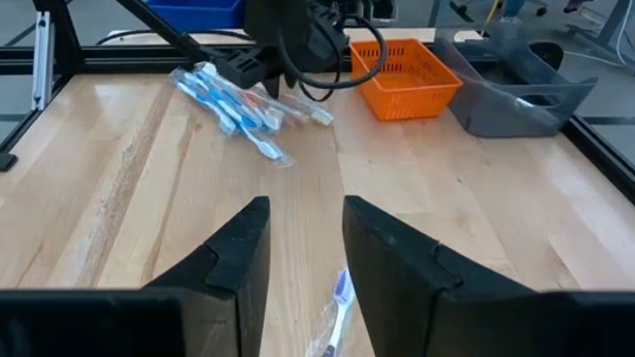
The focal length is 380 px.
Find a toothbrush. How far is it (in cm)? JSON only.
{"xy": [343, 293], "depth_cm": 32.5}
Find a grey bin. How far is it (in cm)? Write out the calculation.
Position in the image: (522, 107)
Opposite edges: (435, 42), (562, 125)
Size in the image = √((562 − 435)² + (125 − 42)²) = 152 px
Physical size ≈ 19.8 cm
Distance = focal length × physical size ÷ size in the image = 380 × 19.8 ÷ 152 = 49.5 cm
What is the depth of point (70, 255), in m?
0.360
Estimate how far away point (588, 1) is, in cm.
274.4
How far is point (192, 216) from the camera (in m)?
0.397
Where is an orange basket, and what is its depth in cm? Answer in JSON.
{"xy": [410, 91], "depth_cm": 48.9}
